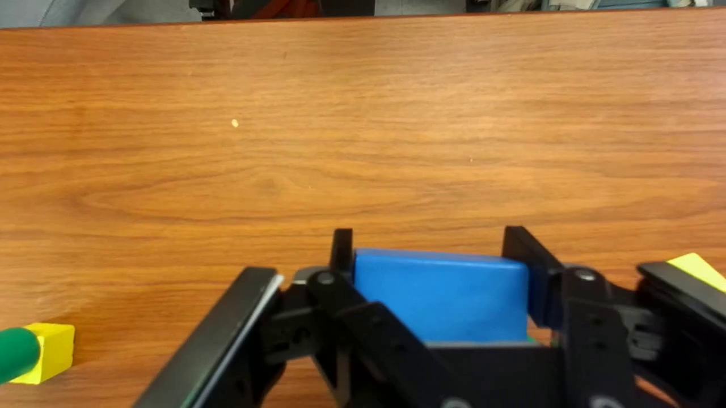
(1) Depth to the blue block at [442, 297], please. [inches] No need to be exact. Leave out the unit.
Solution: 6
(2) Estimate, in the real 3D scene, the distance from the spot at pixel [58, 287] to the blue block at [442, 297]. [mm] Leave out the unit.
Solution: 282
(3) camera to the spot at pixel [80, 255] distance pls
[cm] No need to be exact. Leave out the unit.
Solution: 29
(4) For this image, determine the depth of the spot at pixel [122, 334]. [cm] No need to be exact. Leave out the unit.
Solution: 29
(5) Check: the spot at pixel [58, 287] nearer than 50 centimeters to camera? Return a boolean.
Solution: true
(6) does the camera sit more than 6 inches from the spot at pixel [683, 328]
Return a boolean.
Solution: false
